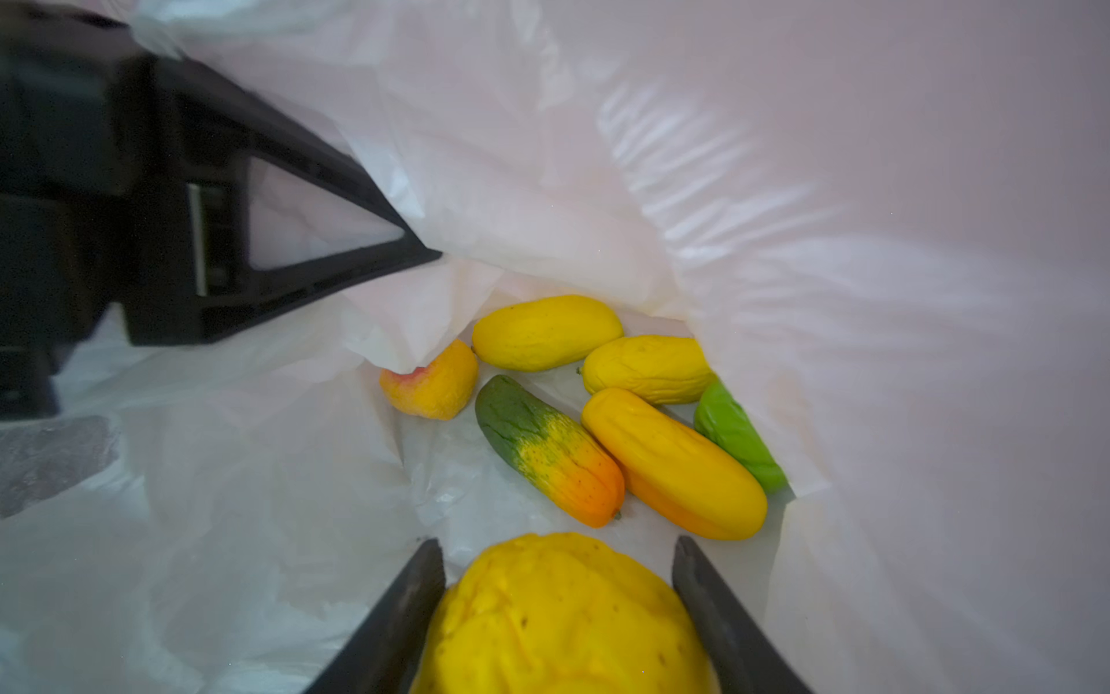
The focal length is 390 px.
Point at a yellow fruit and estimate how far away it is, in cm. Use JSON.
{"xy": [557, 615], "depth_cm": 6.9}
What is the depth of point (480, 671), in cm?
6.5
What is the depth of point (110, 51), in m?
0.069
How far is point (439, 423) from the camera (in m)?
0.311
